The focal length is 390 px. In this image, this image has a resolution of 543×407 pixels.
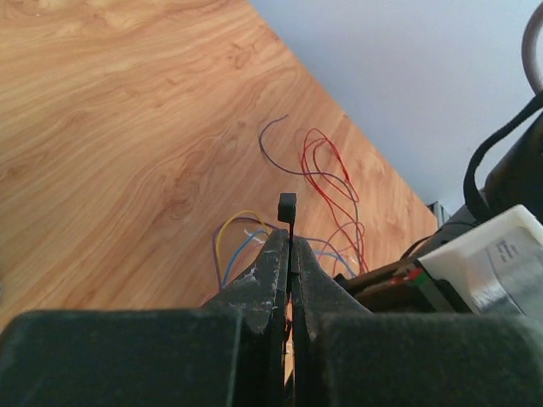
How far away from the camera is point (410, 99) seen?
66.5 cm

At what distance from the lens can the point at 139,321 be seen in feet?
0.114

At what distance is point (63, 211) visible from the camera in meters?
0.234

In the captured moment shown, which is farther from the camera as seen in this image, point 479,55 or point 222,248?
point 479,55

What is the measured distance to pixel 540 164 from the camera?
0.161 metres

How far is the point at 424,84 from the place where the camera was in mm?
645

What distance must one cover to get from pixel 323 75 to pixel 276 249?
61.6 centimetres

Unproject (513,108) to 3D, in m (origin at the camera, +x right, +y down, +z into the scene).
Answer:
(0.405, -0.158, 0.623)

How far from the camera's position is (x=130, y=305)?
23.3 cm

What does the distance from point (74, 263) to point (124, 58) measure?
19.5 cm

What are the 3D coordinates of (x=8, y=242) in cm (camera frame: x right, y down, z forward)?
(-13.6, 2.0, 20.6)

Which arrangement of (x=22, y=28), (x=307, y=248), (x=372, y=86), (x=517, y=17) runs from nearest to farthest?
(x=307, y=248)
(x=22, y=28)
(x=517, y=17)
(x=372, y=86)

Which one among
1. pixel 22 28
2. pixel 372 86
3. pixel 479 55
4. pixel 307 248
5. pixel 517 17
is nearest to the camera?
pixel 307 248

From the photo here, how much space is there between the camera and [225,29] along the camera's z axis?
0.492 m

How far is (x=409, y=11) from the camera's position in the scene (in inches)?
23.35

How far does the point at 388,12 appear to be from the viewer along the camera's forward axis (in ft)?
1.977

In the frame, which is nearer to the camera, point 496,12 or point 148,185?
point 148,185

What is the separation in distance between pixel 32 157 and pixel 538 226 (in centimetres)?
25.9

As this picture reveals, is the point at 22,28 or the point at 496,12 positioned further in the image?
the point at 496,12

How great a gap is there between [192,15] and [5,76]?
0.258 metres

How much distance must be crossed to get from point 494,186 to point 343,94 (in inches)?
21.13

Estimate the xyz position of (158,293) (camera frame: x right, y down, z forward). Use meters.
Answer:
(-0.071, 0.056, 0.250)

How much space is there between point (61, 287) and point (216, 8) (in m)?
0.422
